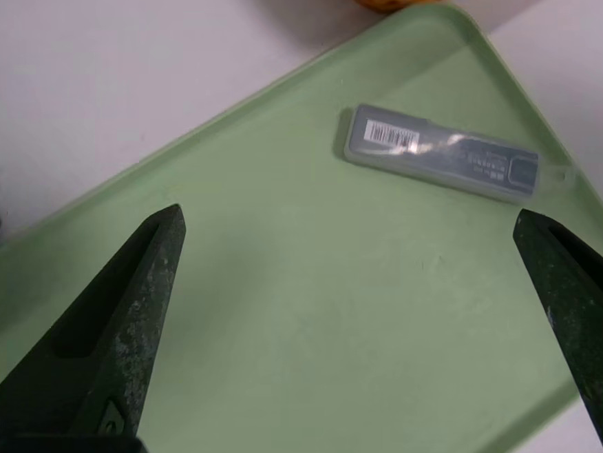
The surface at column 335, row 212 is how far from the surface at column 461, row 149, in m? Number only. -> 0.089
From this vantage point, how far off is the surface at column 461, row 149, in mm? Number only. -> 278
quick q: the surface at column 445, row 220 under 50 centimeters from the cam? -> yep
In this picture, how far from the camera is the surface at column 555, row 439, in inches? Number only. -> 10.6
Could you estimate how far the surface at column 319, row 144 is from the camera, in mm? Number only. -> 289
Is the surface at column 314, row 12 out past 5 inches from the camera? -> yep
